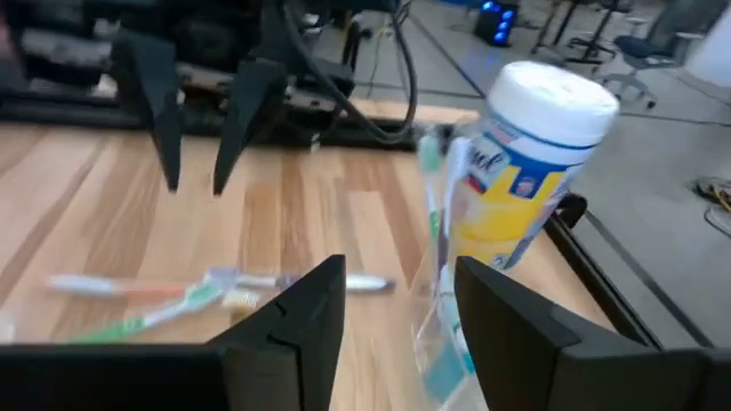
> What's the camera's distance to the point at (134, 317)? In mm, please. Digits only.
310
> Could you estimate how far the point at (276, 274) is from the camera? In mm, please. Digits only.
374
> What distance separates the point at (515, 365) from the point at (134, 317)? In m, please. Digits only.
0.334
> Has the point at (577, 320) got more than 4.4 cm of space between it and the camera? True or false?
True
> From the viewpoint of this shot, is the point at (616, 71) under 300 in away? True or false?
True
